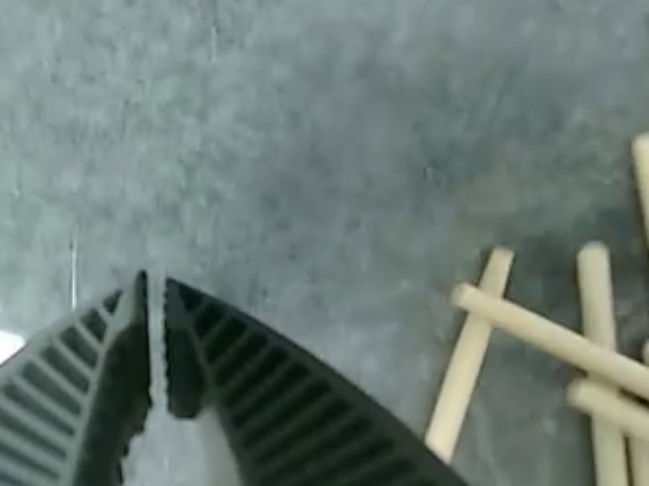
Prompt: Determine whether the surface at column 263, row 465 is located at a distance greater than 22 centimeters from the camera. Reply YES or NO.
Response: NO

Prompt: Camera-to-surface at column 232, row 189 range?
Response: Roughly 17.3 centimeters.

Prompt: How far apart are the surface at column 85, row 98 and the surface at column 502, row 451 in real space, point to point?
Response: They're about 10.9 centimeters apart.

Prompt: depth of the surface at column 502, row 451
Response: Roughly 18.9 centimeters from the viewpoint.

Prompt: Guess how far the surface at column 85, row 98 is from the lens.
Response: Roughly 16.6 centimeters from the viewpoint.

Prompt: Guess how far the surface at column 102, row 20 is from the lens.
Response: About 16.5 centimeters.

